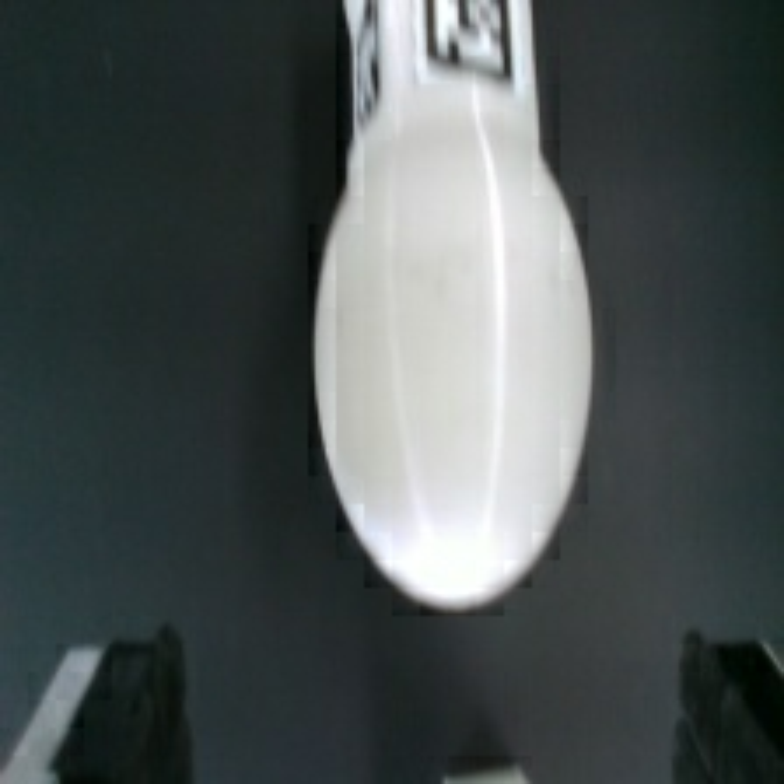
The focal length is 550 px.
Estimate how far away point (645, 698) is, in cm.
15.2
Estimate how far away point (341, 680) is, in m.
0.148
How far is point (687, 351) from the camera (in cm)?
16.0
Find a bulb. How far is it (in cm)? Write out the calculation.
Position in the image: (453, 313)
Edges: (320, 304), (586, 304)
Apparent span = 586 - 320 = 266 px
Actual span ~ 5.2 cm
Depth = focal length * actual span / apparent span = 550 * 5.2 / 266 = 10.8 cm
